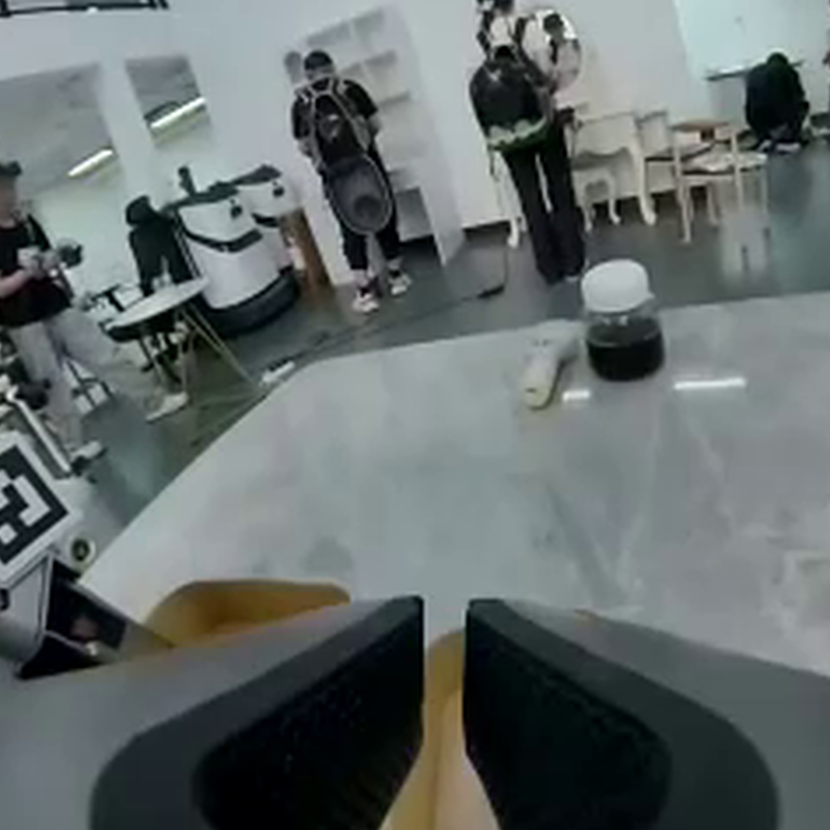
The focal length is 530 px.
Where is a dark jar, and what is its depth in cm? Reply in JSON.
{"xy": [625, 323], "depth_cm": 49.9}
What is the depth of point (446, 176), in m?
3.856
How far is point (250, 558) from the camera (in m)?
0.443
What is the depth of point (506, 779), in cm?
8.4
